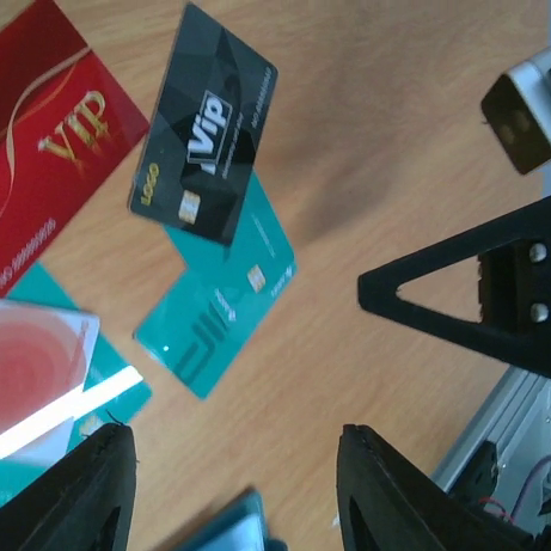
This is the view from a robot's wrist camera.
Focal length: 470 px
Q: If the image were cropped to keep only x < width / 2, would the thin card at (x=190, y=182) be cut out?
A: no
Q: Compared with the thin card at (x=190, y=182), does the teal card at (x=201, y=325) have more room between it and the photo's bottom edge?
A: no
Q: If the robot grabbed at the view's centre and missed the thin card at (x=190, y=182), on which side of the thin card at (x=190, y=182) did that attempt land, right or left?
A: right
